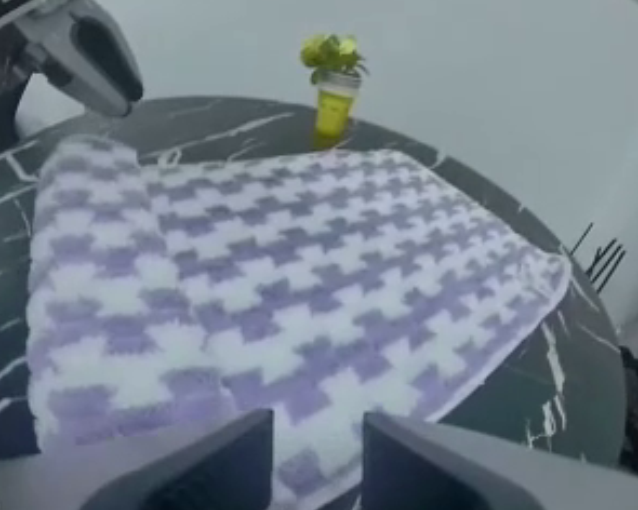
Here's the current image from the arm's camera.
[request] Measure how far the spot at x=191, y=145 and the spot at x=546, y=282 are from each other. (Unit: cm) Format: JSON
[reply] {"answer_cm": 47.0}
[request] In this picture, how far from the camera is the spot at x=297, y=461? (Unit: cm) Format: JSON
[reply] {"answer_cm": 14.6}
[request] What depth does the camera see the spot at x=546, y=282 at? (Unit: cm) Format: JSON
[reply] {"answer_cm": 31.8}
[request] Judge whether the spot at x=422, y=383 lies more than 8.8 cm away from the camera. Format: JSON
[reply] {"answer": true}
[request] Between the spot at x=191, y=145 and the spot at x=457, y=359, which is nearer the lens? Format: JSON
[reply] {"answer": "spot at x=457, y=359"}
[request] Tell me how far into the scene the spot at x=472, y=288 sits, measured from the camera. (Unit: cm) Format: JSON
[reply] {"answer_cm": 28.1}
